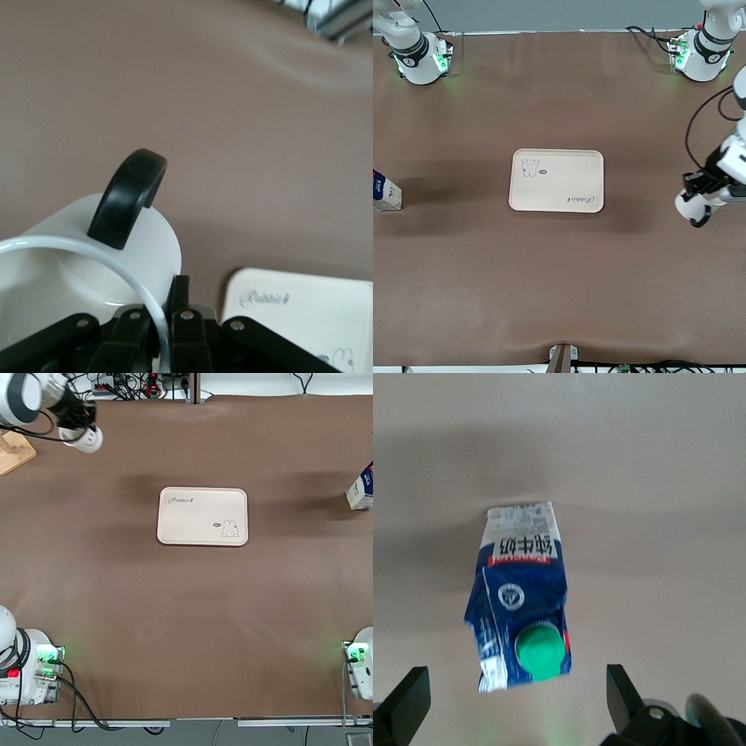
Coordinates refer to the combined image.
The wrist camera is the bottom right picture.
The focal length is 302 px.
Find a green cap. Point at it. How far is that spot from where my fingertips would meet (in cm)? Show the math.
Where the fingertips would meet: at (518, 670), depth ≈ 16.4 cm
Green cap: at (539, 652), depth ≈ 18.5 cm
Ahead = object depth − fingertip depth = 18.5 − 16.4 = 2.1 cm
Right of the fingertips ≈ 1.2 cm
Down from the fingertips ≈ -0.3 cm
Straight-line distance = √(ahead² + right² + down²) = √(2.1² + 1.2² + (-0.3)²) = 2.4 cm
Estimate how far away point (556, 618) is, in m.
0.188
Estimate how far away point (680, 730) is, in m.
0.100
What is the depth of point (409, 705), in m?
0.125
